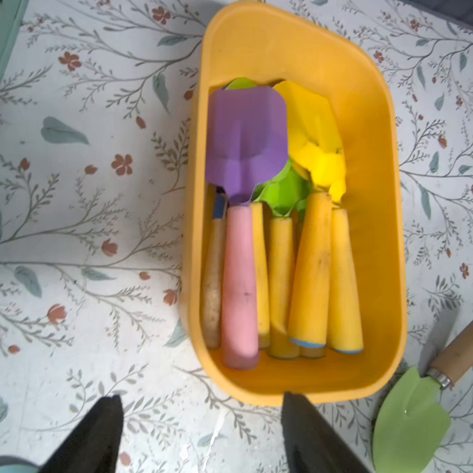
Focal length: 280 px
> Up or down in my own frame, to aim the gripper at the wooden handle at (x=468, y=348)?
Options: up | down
down
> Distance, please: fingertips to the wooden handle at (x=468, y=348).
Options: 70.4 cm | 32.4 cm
32.4 cm
